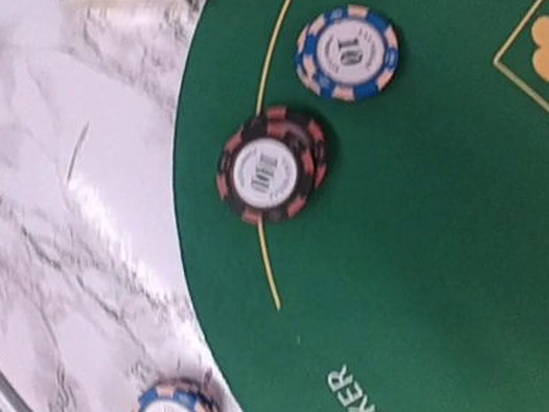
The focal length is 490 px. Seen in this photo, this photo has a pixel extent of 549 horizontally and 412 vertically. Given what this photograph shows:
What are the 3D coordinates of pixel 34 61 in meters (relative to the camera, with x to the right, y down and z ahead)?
(-0.126, -0.074, 0.227)

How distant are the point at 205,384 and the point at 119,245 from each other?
0.076 meters

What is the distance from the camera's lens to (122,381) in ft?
0.731

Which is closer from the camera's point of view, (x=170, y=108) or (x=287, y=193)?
(x=287, y=193)

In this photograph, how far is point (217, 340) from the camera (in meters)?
0.214

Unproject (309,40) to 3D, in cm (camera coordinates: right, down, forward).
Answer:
(1.4, -6.9, 19.7)

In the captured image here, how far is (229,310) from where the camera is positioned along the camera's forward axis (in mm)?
213

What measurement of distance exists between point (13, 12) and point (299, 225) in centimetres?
19.4

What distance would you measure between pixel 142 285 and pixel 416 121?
0.472 ft

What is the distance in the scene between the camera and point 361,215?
0.670 feet

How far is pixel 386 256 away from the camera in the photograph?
20.3 centimetres

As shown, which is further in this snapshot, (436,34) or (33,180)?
(33,180)

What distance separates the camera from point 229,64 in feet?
0.692

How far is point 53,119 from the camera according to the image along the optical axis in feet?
0.739

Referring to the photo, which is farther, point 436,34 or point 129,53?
point 129,53

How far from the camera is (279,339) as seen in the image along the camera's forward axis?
210mm

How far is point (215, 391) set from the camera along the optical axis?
8.52 inches

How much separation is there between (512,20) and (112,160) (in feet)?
0.645

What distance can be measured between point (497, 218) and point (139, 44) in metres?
0.183

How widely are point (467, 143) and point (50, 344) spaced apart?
0.224 metres

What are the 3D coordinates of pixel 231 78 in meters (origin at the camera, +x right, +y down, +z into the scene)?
(-0.020, -0.056, 0.211)
